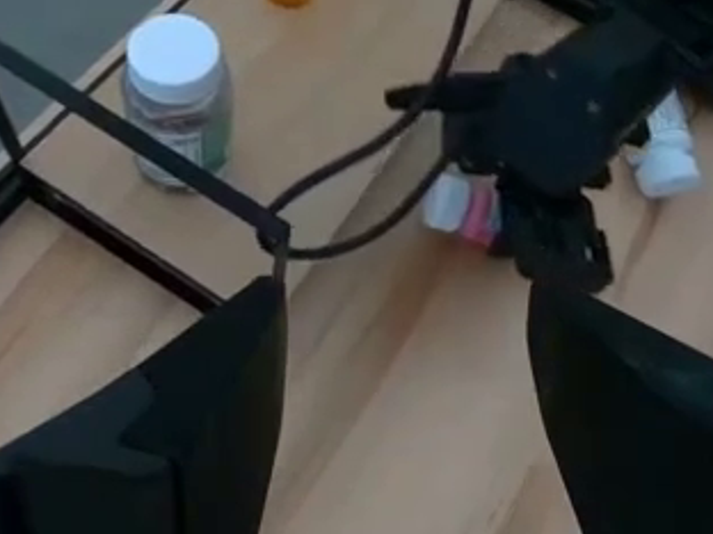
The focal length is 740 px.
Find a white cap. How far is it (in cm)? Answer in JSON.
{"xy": [174, 53], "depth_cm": 39.7}
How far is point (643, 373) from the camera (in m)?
0.075
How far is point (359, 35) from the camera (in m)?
0.569
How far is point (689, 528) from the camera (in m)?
0.067
